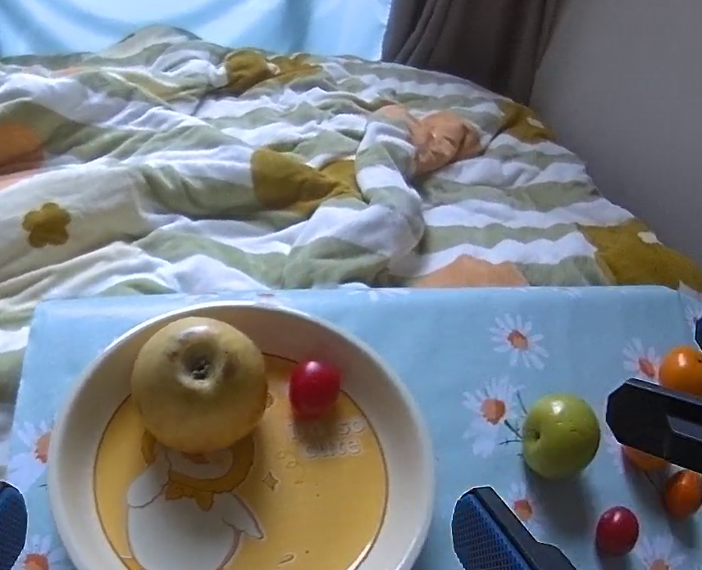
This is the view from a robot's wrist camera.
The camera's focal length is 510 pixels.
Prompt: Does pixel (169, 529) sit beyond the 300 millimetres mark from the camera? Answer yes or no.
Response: no

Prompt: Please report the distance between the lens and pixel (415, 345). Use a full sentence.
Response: Seen from the camera, pixel (415, 345) lies at a depth of 359 millimetres.

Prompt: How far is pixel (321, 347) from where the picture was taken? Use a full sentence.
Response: From where the picture was taken, pixel (321, 347) is about 306 millimetres away.

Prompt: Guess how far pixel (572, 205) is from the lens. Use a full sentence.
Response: Measured from the camera, pixel (572, 205) is 901 millimetres away.

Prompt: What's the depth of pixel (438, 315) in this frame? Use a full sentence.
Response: From where the picture was taken, pixel (438, 315) is about 387 millimetres away.

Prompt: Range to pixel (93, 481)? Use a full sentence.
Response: The distance from the camera to pixel (93, 481) comes out to 226 millimetres.

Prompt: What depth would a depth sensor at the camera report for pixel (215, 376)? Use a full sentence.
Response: The estimated depth of pixel (215, 376) from the camera is 232 millimetres.

